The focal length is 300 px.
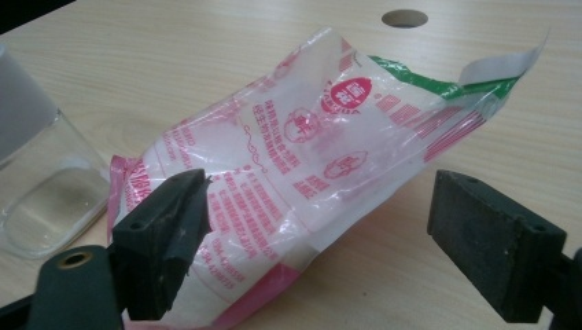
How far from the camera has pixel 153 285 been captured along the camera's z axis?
2.54 inches

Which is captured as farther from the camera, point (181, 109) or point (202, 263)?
point (181, 109)

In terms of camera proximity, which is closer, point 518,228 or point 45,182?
point 518,228

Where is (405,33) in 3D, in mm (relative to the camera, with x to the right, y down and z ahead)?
(122, -140, 316)

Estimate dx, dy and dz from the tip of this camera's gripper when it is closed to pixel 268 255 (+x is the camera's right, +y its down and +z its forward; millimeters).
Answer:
(-17, 28, 3)

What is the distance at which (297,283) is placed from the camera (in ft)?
0.516

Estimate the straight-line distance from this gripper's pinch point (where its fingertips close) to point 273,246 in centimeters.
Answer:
3.0

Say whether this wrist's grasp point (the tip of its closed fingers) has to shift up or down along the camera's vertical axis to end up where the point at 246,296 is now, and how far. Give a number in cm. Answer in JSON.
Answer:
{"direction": "down", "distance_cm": 4.6}

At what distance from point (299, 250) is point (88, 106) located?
28.5cm

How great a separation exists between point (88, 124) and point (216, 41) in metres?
0.167

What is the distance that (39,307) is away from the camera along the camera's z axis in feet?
0.158

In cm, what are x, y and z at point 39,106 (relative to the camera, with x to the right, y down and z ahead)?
(-13.0, -3.0, 15.3)

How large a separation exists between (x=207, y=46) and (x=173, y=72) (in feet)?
0.191

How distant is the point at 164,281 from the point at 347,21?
1.171 ft

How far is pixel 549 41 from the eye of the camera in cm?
27.5

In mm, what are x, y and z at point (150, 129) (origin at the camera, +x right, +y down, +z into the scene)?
(-121, -30, 256)

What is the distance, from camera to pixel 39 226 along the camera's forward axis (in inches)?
7.03

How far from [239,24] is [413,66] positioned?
0.744 ft

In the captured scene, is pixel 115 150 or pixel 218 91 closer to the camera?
pixel 115 150

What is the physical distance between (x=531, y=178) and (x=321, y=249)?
0.500 feet

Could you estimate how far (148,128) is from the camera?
25.9cm

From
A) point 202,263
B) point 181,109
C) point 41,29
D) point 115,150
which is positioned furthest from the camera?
point 41,29

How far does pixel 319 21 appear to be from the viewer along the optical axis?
1.172 ft

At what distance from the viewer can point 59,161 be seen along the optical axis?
17.3 cm

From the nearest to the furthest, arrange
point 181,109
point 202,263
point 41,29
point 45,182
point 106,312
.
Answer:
point 106,312 < point 202,263 < point 45,182 < point 181,109 < point 41,29

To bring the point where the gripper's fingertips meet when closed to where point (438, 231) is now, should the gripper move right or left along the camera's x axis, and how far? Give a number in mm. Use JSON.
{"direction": "right", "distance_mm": 37}

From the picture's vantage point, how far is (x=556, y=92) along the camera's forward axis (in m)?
0.229
